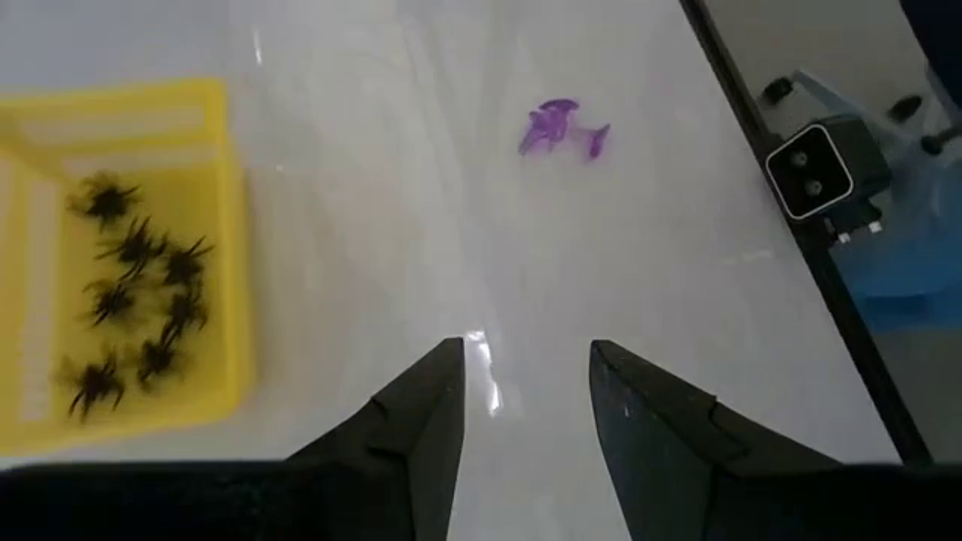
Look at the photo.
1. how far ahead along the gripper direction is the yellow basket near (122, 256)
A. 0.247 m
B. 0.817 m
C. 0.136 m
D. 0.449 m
C
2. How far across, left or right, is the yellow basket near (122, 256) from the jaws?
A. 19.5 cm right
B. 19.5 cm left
B
